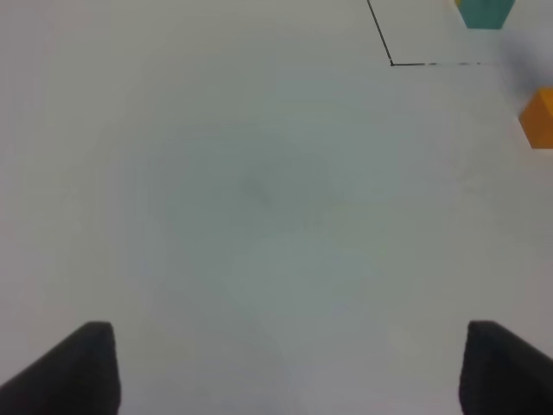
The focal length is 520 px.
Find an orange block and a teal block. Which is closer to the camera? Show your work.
Orange block: pixel (537, 118), depth ≈ 48.4 cm
Teal block: pixel (480, 13), depth ≈ 57.1 cm
Comparison: 48.4 < 57.1
Closer to the camera: orange block
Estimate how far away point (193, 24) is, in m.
0.546
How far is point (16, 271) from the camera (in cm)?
37.2
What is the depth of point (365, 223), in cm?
42.3
